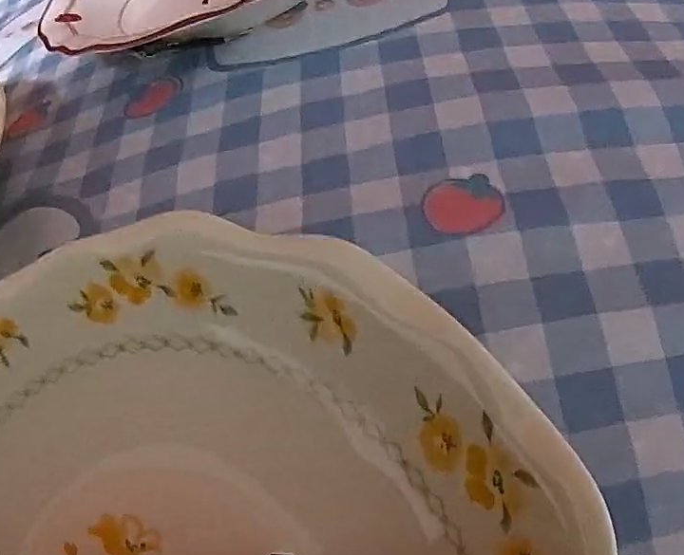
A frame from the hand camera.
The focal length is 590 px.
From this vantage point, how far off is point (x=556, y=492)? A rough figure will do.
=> Depth: 83 mm.
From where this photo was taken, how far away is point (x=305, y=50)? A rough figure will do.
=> Roughly 223 mm from the viewpoint.
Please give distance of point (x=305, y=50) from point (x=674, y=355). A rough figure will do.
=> approx 175 mm
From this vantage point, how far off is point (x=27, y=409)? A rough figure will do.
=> Maybe 136 mm.
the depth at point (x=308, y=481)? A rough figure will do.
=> Estimated at 117 mm.
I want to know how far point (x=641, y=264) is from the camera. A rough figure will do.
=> About 145 mm.
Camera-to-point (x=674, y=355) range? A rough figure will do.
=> Roughly 130 mm.
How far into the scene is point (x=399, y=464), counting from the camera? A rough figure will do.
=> Roughly 109 mm.
